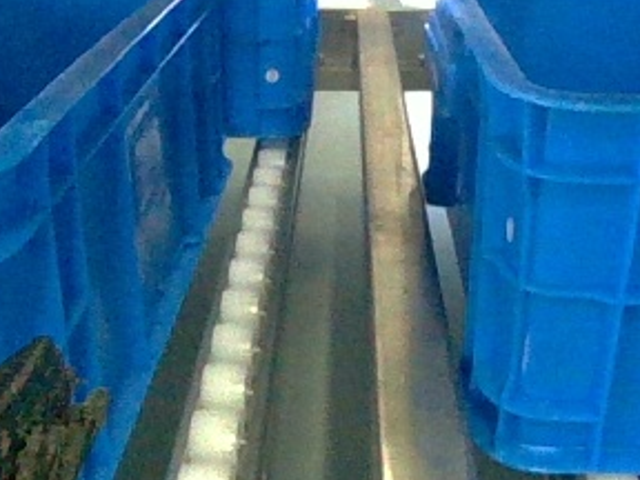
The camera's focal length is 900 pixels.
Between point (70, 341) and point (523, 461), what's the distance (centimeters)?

Straight line: 17.7cm.

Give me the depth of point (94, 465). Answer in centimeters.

It's roughly 34.3cm from the lens.

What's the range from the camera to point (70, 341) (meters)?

Roughly 0.319m from the viewpoint.

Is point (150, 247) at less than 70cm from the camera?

yes

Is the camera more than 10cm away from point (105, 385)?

yes

